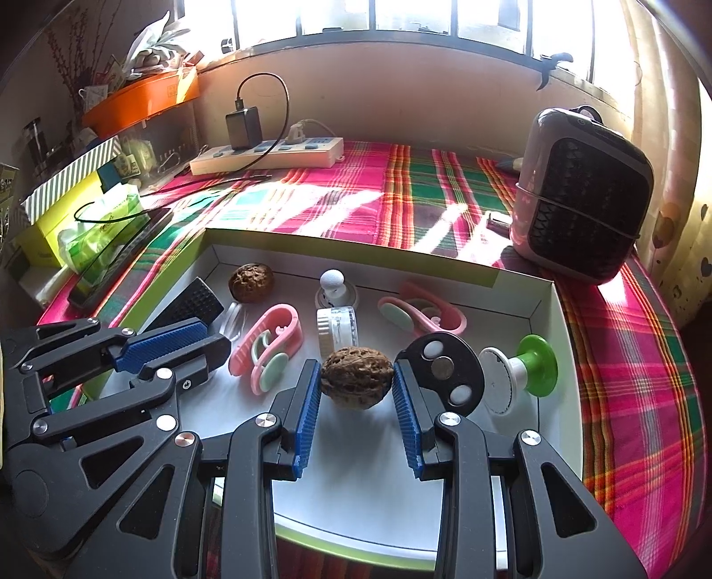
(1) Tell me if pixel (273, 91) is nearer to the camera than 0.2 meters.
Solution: No
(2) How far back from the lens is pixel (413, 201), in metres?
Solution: Roughly 0.266 meters from the viewpoint.
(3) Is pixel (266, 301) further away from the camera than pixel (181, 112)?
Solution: No
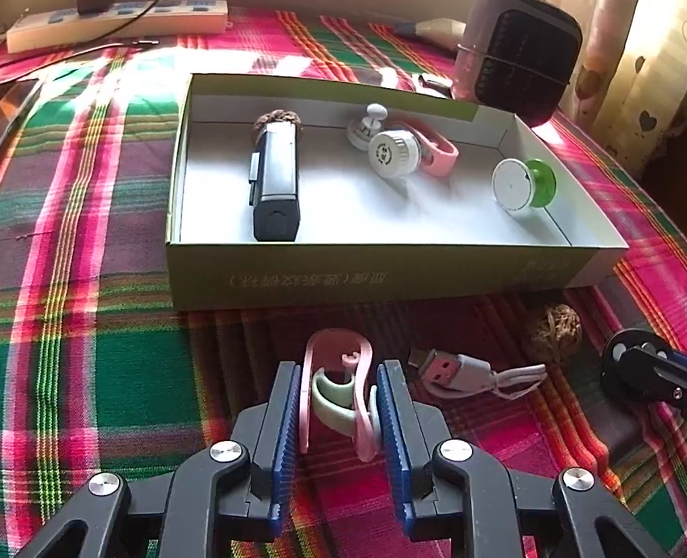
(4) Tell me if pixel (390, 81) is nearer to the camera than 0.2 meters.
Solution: No
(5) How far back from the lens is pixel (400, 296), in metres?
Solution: Roughly 0.171 meters from the viewpoint.
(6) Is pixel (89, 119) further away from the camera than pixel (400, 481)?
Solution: Yes
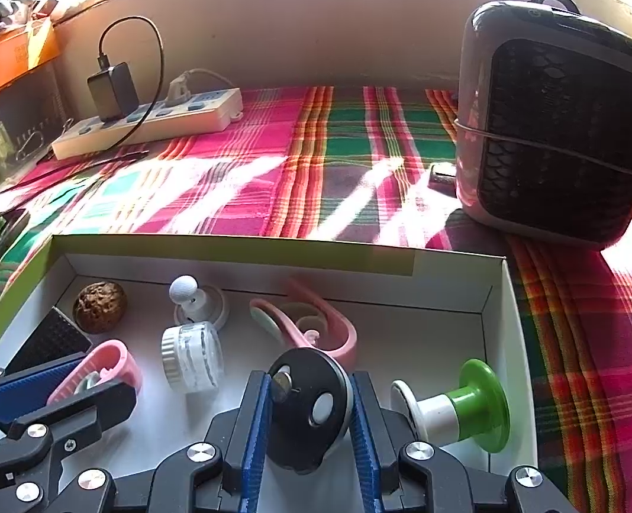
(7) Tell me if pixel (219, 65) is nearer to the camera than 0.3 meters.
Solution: No
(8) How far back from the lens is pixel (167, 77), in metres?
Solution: Roughly 0.476 meters from the viewpoint.
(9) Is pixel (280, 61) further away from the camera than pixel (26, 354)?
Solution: Yes
